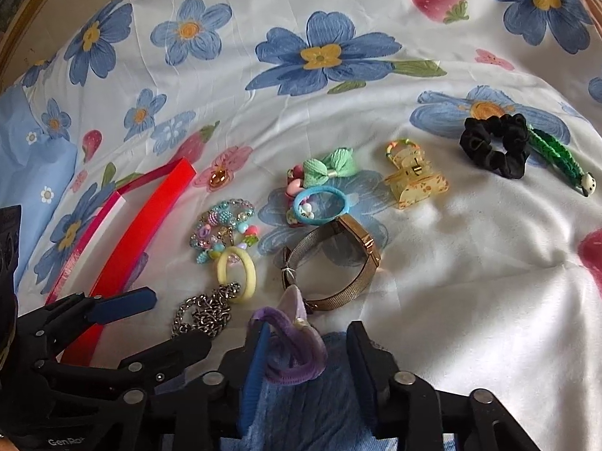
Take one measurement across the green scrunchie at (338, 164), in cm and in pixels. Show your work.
Physical size: about 4.1 cm
Edge pixels: (304, 174), (353, 159)
Size in the image = sqrt((353 - 304)^2 + (174 - 159)^2) = 51 px
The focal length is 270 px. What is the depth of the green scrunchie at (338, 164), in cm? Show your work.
Depth = focal length * physical size / size in the image = 270 * 4.1 / 51 = 21.7 cm
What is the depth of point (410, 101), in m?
0.258
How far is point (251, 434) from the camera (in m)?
0.108
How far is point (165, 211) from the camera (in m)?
0.273
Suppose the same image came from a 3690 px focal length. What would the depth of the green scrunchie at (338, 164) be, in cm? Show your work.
Depth = focal length * physical size / size in the image = 3690 * 4.1 / 51 = 296.6 cm
